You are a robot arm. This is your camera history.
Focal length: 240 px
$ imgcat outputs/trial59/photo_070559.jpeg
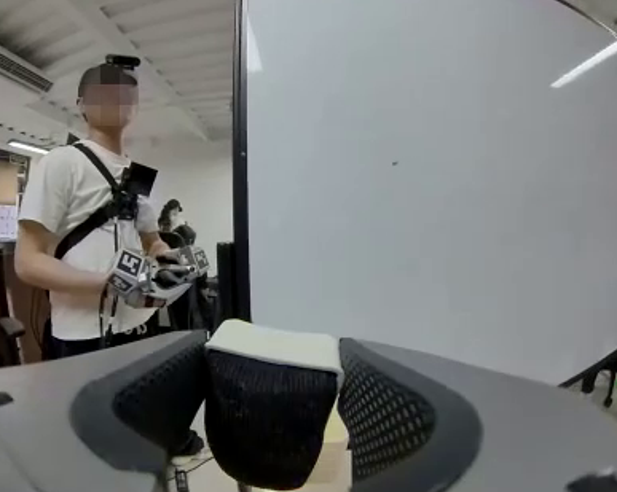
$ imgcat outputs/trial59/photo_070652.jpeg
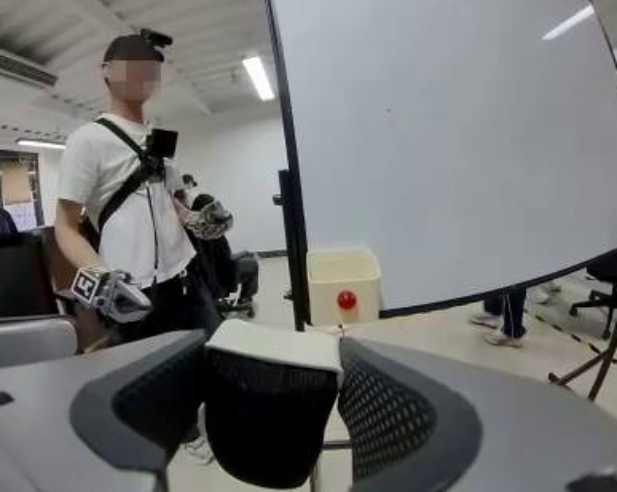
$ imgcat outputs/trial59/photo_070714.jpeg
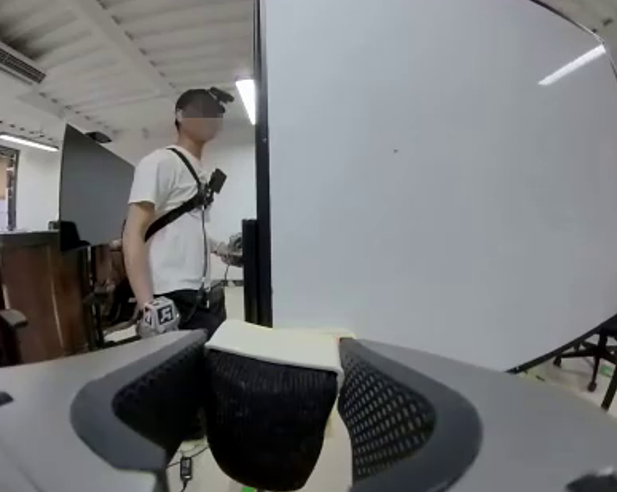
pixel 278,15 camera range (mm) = 308
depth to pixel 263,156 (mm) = 342
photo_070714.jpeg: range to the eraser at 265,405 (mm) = 93
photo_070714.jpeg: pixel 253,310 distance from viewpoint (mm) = 365
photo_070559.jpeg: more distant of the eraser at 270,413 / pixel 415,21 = pixel 415,21
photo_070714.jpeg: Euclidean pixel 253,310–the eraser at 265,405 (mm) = 283
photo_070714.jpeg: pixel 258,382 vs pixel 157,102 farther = pixel 157,102
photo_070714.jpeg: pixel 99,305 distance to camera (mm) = 1337
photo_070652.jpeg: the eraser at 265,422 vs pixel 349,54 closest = eraser at 265,422
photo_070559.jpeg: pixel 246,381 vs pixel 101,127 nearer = pixel 246,381
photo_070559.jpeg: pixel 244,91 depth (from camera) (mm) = 289
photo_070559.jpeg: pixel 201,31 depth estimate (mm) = 1418
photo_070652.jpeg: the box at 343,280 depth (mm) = 401
